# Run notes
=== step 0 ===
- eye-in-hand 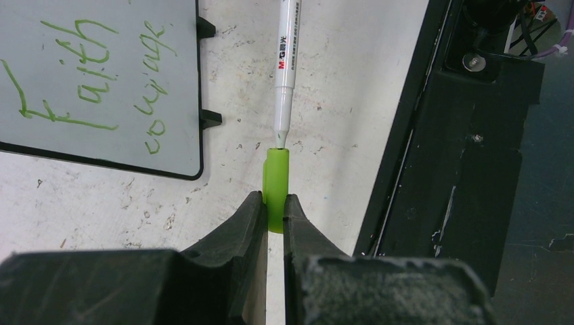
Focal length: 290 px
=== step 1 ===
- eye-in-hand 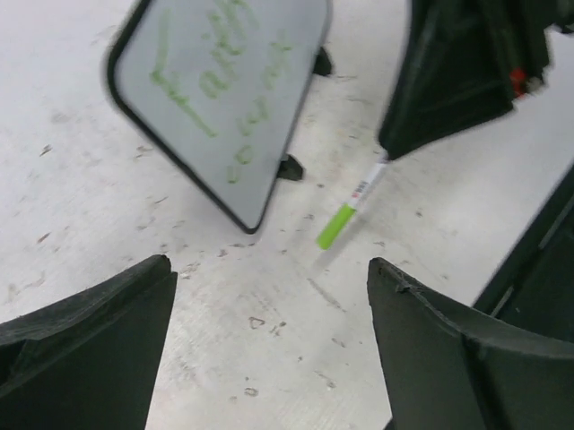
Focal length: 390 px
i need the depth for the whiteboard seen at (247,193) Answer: Its depth is about 13.2 inches.
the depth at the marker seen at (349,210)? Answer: The camera is 12.2 inches from the marker seen at (349,210).
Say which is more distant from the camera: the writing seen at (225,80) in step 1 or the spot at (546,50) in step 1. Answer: It would be the writing seen at (225,80) in step 1.
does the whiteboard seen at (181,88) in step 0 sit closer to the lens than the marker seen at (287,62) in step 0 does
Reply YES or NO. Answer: NO
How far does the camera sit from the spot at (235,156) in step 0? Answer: The depth is 15.1 inches.
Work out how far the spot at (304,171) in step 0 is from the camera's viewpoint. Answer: Close to 14.7 inches.
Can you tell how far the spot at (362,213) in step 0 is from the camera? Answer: I'd estimate 14.0 inches.
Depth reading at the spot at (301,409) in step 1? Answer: The camera is 13.2 inches from the spot at (301,409) in step 1.
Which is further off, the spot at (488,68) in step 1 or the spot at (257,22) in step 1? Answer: Probably the spot at (257,22) in step 1.
